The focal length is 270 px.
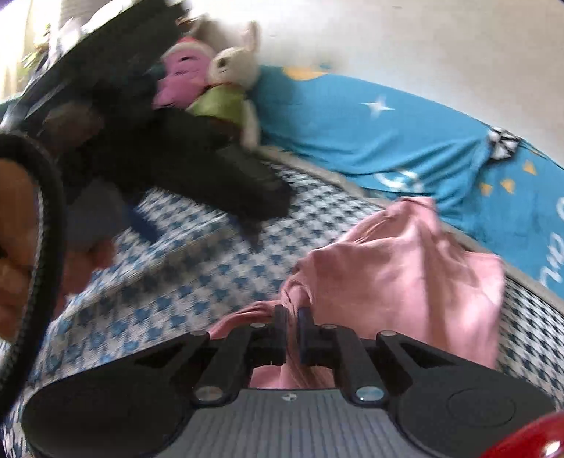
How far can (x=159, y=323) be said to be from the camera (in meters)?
0.178

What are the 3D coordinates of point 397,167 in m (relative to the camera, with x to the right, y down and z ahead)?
(0.165, -0.091, 0.366)

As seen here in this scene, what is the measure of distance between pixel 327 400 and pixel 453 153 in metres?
0.376

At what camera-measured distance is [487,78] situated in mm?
307

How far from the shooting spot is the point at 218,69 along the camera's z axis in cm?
42.8

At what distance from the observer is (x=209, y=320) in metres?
0.189

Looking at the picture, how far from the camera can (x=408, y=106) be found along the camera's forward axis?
353 mm

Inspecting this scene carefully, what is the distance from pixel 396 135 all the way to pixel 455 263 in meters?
0.219

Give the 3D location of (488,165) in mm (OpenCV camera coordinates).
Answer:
(281, -93, 292)

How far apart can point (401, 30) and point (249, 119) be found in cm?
32.9

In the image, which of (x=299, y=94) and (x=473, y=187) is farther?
(x=299, y=94)

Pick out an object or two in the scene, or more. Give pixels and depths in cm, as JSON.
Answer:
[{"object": "pink garment", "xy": [397, 269], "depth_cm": 19.1}]

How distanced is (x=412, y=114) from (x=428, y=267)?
264 millimetres

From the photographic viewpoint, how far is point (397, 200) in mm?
369

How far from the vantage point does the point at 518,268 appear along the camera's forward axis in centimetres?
27.7

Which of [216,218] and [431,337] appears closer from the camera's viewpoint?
[431,337]

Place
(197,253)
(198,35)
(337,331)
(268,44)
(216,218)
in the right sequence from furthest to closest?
1. (198,35)
2. (268,44)
3. (216,218)
4. (197,253)
5. (337,331)

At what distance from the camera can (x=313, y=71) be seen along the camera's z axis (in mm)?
432
